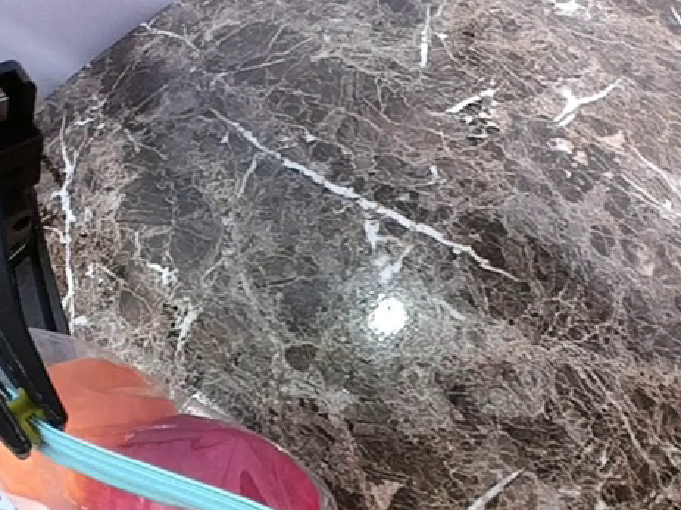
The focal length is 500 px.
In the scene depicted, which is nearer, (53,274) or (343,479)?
(343,479)

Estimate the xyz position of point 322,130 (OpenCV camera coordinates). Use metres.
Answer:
(-0.012, -0.088, 0.346)

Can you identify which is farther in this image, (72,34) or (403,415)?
(72,34)

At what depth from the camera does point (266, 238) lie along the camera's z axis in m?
0.31

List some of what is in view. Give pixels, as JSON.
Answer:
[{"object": "orange fruit", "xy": [90, 397]}]

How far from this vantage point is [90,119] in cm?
45.7

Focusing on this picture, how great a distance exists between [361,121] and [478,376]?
193 mm

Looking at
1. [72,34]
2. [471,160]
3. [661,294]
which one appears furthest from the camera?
[72,34]

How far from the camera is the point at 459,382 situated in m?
0.23

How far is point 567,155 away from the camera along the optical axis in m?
0.28

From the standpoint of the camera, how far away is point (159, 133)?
1.324 feet

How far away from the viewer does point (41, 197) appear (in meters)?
0.41

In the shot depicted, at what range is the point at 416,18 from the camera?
0.39 m

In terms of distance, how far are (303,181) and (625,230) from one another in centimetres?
19.9

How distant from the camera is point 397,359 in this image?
24.7 centimetres

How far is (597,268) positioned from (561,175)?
63 millimetres

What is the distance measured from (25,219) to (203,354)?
0.14 metres

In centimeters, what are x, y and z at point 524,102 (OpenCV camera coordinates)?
(12.3, -10.2, 31.2)
